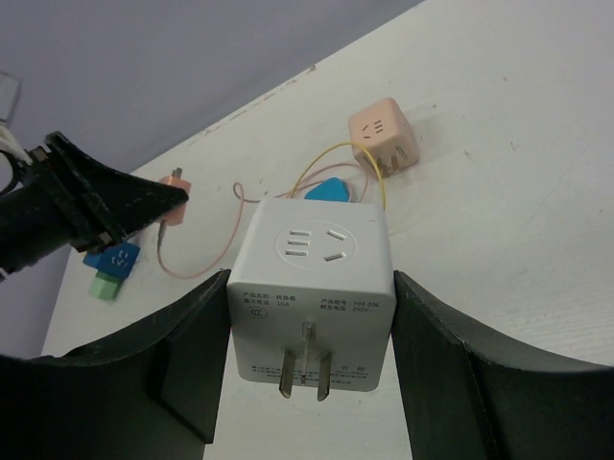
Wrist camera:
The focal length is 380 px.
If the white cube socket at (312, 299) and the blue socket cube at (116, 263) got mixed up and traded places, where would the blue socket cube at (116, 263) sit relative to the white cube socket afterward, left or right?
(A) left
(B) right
B
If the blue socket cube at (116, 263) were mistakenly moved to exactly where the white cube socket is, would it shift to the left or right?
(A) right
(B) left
A
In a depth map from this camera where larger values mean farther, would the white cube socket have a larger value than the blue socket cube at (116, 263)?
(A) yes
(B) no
B
